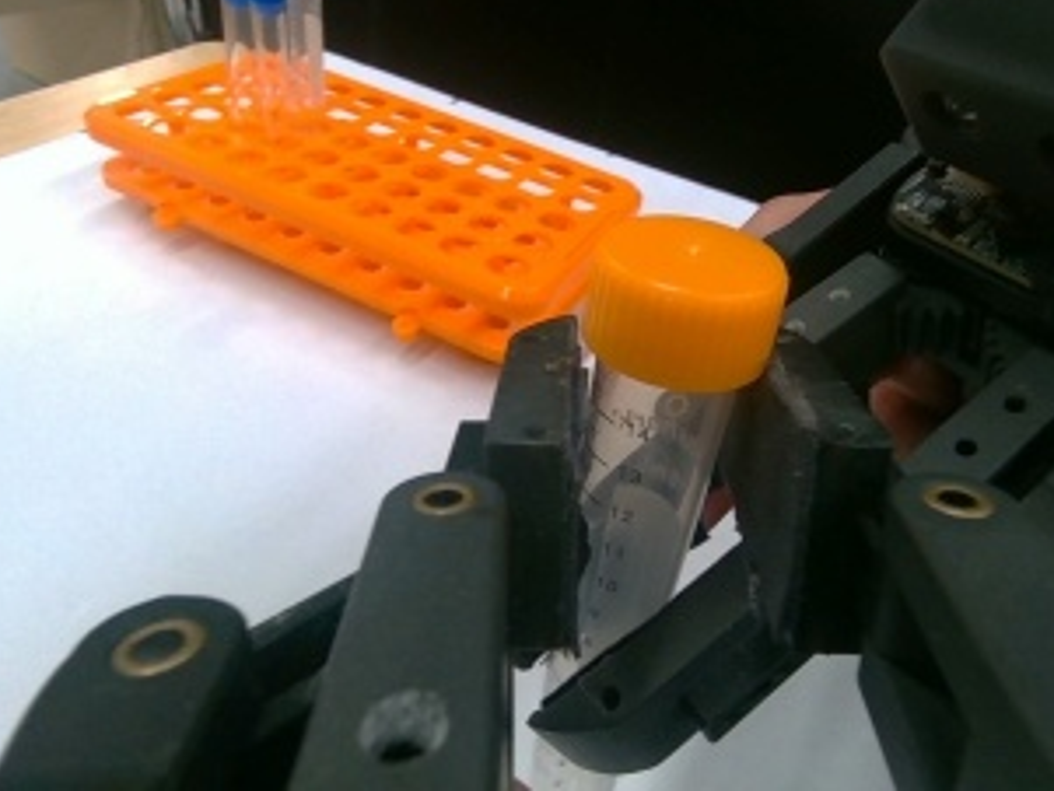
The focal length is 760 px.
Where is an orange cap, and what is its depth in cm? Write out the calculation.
Position in the image: (684, 306)
Endpoints: (593, 280), (776, 326)
Apparent span = √((776 − 593)² + (326 − 280)²) = 189 px
Physical span ≈ 2.2 cm
Depth = focal length × physical span / apparent span = 760 × 2.2 / 189 = 8.8 cm
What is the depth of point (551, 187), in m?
0.363
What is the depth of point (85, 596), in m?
0.226
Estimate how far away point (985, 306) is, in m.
0.125
